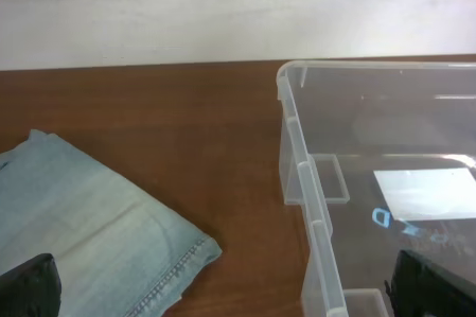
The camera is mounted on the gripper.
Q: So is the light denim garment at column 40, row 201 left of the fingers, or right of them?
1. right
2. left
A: 2
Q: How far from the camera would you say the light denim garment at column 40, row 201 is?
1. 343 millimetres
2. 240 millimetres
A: 1
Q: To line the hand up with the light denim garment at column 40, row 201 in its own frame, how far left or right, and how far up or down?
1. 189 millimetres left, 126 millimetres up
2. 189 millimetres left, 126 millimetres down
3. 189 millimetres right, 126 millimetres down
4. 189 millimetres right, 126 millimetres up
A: 2
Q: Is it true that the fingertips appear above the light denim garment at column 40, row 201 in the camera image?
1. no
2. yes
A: 1
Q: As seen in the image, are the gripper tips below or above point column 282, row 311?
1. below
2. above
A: 2
